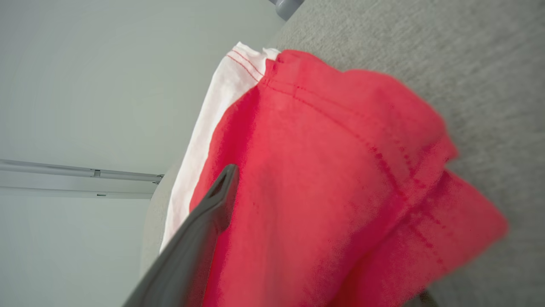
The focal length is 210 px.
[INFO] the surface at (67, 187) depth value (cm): 74.7
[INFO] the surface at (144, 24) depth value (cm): 42.8
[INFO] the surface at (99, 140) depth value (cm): 77.0
